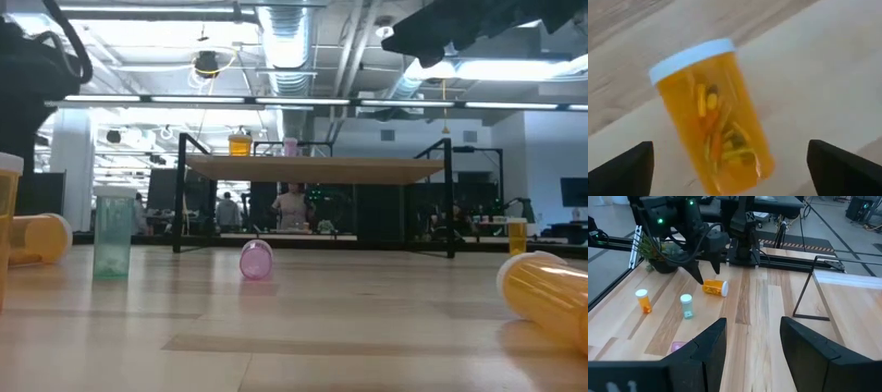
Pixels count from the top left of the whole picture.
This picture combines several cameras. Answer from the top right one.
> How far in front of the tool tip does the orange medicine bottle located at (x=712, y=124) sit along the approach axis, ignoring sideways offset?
2.4 centimetres.
